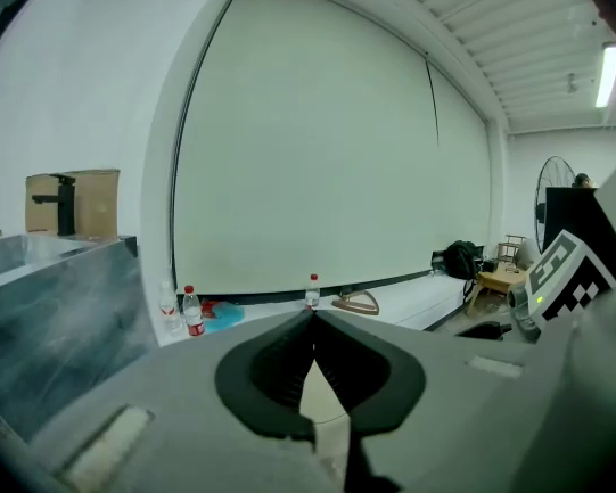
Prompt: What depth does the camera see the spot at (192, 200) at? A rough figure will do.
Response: 63cm

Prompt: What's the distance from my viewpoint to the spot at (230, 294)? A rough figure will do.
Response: 84cm

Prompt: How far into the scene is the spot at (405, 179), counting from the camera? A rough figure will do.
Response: 101cm

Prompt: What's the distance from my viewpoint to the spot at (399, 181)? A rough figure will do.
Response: 99cm

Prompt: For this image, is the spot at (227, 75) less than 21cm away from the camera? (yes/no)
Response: no

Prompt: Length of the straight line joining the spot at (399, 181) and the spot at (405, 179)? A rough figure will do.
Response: 8cm

